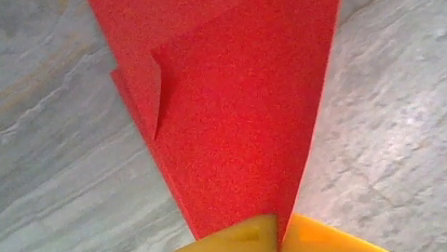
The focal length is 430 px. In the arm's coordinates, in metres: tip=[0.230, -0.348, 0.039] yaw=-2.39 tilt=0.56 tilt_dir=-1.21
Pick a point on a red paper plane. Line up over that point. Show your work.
Red paper plane: at (232, 25)
Spot straight below the gripper: (256, 214)
Gap right in the picture ≈ -0.007 m
Gap up in the picture ≈ 0.051 m
Picture right, in the arm's axes = (cos(yaw), sin(yaw)) = (cos(-2.39), sin(-2.39)) = (-0.731, -0.683)
Picture up, in the arm's axes = (-sin(yaw), cos(yaw)) = (0.683, -0.731)
Move = gap right · picture right + gap up · picture up = -0.007 · (-0.731, -0.683) + 0.051 · (0.683, -0.731) = (0.040, -0.032) m
Goal = tip + move = (0.230, -0.348) + (0.040, -0.032) = (0.270, -0.380) m
Length of the move = √(0.040² + (-0.032)²) = 0.051 m
Lined up already (within 0.02 m)? 0.051 ≥ 0.02, so no
